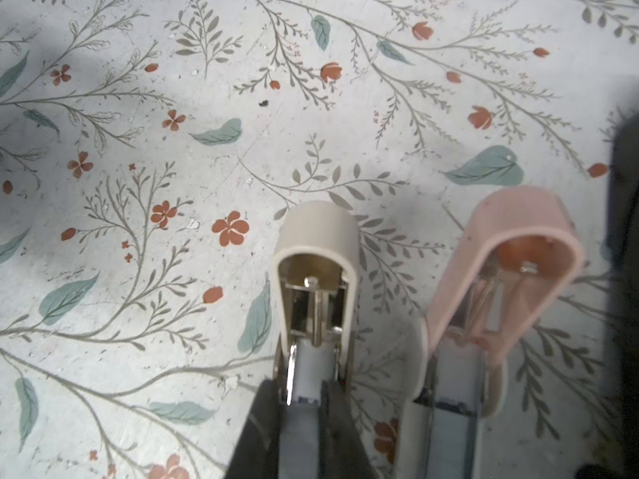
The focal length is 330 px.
**Question:** What is the distance between the camera and the point at x=614, y=145, in mm? Digits only.
**Answer:** 152

**Question:** distance from the point at x=108, y=80 to the point at x=187, y=311, in mm? Digits only.
**Answer:** 136

**Question:** Give me the direct distance from the point at x=614, y=145 to the point at x=357, y=129. In mm, please. Digits only.
**Answer:** 114

**Question:** Range to the point at x=357, y=129, in mm? Digits only.
**Answer:** 162

**Question:** camera to the point at x=166, y=427 distance pls
In mm, please. Digits only.
**Answer:** 138

**Question:** How far back from the lens is the point at x=108, y=80, in mm? Digits only.
**Answer:** 179

**Question:** Could you estimate how far the point at x=335, y=107 is from the camera, in mm? Digits only.
**Answer:** 165

**Question:** In this picture, how far from the camera is the point at x=35, y=104, in mm? Digits only.
**Answer:** 179

